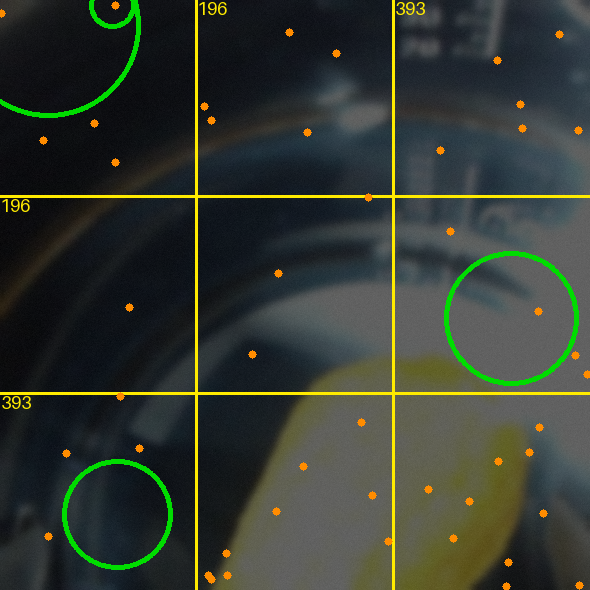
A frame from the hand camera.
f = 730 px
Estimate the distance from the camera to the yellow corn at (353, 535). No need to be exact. 4 inches
